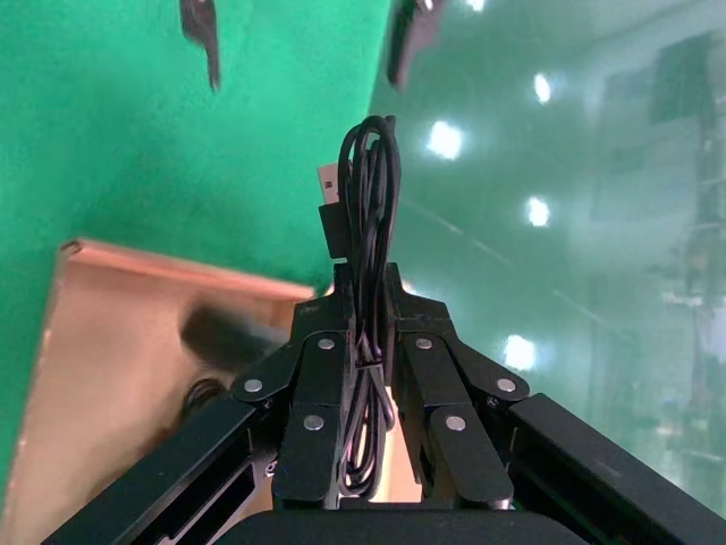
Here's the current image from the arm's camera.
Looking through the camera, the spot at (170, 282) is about 338 millimeters away.
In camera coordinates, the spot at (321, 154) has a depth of 441 millimeters.
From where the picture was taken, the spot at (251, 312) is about 375 millimeters away.
